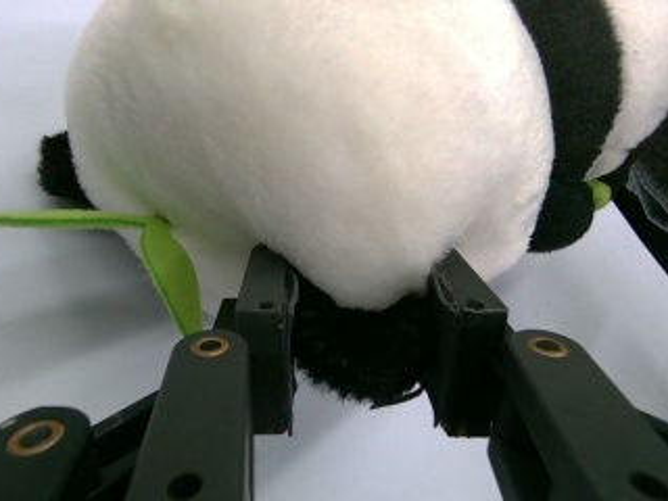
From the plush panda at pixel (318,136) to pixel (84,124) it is 2.1 inches.
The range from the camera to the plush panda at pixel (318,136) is 3.7 inches.
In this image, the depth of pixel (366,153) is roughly 3.8 inches.
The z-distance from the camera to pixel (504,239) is 4.3 inches.
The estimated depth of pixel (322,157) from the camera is 3.8 inches.
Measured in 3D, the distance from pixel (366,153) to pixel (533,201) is 1.6 inches.
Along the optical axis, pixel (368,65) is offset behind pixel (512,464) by 1.0 inches.
